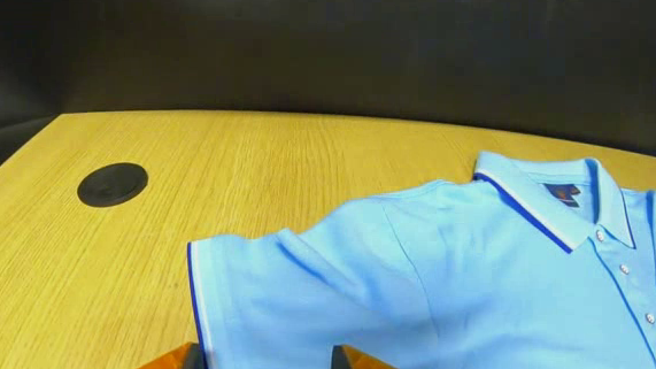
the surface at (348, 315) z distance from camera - 163 millimeters
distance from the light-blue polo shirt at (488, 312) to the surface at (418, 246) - 62 millimeters
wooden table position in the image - (29, 287)
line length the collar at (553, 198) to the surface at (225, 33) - 312 millimeters
